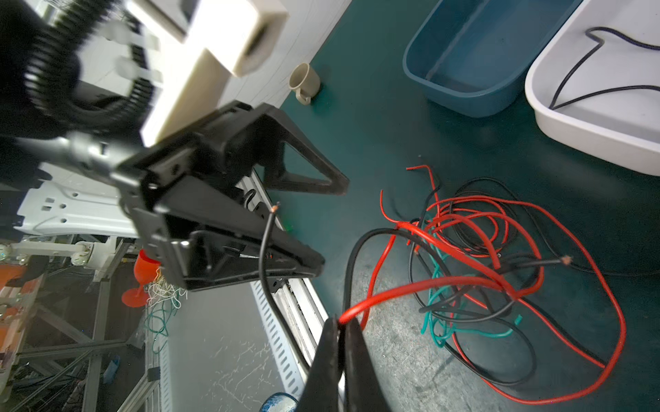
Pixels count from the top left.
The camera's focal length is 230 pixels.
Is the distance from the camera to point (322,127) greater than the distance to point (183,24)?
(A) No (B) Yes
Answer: B
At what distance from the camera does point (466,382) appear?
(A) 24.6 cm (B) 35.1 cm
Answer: A
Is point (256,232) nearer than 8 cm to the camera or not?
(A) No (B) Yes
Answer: A
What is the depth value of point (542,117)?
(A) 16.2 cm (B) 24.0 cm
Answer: B
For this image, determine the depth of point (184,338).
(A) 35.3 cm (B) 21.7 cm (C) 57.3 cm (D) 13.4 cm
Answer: C
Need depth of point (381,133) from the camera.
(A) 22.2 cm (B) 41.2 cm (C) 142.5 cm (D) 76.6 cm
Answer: B
